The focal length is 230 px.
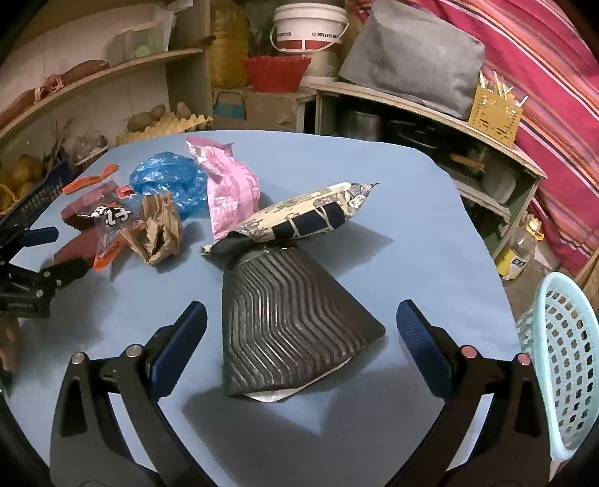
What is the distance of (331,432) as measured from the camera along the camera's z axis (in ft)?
0.31

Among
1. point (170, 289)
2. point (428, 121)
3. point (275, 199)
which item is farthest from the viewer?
point (428, 121)

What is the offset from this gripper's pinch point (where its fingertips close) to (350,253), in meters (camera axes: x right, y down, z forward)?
(0.042, -0.024, 0.062)

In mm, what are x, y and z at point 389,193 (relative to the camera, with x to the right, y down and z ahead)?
(109, -55, 261)

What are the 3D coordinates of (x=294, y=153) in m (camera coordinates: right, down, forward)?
(-0.006, -0.125, 0.324)

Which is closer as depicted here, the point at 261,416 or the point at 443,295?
the point at 261,416

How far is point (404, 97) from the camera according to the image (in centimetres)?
57.8

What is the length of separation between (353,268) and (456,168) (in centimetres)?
73.0

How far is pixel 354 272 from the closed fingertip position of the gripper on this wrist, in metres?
0.07

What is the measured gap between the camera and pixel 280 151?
0.33 meters

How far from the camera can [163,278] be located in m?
0.17

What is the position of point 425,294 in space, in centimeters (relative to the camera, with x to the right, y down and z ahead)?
(10.0, 4.4, 16.1)

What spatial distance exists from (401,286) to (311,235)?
8.9 centimetres

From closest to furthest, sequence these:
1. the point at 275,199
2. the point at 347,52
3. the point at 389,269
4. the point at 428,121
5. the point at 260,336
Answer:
the point at 260,336 < the point at 389,269 < the point at 275,199 < the point at 428,121 < the point at 347,52

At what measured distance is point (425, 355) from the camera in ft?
0.25

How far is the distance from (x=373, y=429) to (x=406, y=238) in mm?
167

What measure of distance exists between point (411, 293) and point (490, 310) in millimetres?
84

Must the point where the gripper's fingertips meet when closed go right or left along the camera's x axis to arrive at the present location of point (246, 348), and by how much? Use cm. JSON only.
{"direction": "left", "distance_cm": 2.5}

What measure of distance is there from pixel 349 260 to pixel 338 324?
0.291ft

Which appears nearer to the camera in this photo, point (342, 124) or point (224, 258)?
point (224, 258)

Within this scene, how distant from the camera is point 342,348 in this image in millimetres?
95

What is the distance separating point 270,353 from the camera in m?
0.09

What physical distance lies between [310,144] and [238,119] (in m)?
0.45

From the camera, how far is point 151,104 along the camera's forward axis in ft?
2.17

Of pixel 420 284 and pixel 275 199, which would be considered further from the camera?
pixel 275 199

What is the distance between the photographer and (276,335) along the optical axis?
0.10 metres

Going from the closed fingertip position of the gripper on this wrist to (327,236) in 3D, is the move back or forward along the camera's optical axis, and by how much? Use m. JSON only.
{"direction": "forward", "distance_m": 0.076}
